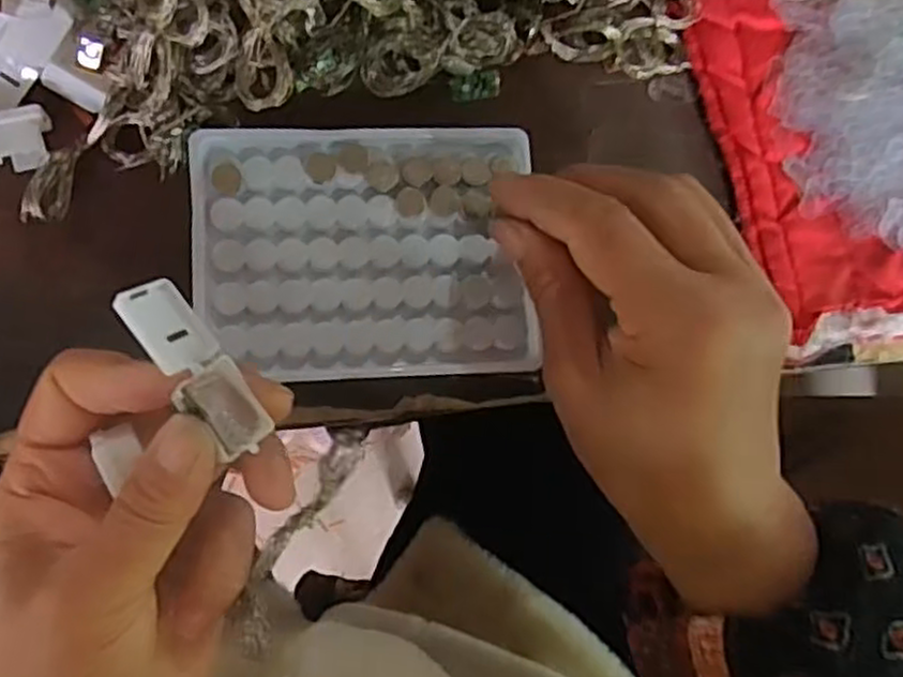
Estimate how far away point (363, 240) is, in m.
0.290
